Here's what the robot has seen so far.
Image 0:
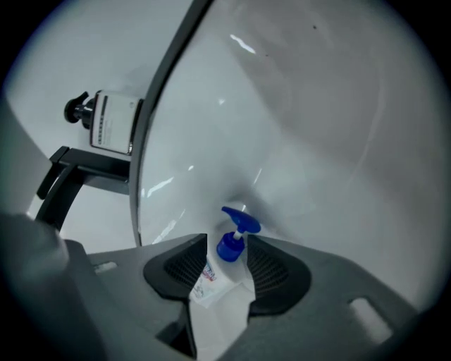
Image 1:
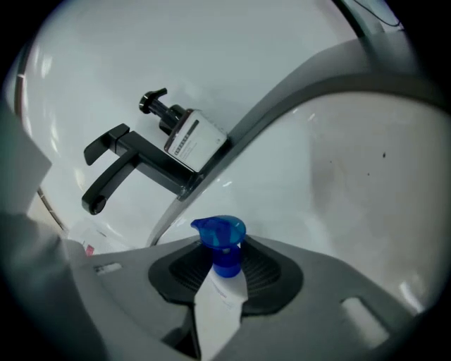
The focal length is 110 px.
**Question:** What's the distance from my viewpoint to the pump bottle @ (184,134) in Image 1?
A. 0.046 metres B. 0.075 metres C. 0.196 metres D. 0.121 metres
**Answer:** D

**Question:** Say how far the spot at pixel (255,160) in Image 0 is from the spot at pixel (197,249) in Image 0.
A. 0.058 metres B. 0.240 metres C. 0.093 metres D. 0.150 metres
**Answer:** C

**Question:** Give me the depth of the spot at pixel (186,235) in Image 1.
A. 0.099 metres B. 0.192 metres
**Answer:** B

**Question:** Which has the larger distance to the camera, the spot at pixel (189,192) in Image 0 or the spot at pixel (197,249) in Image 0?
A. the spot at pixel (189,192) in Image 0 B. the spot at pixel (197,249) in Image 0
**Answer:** A

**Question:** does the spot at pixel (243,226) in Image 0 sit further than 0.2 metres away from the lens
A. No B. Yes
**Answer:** A

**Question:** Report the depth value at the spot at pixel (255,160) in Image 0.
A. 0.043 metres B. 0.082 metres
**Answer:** B

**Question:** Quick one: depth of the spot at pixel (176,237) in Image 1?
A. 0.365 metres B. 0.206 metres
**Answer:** B

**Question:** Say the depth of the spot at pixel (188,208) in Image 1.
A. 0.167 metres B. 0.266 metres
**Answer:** A

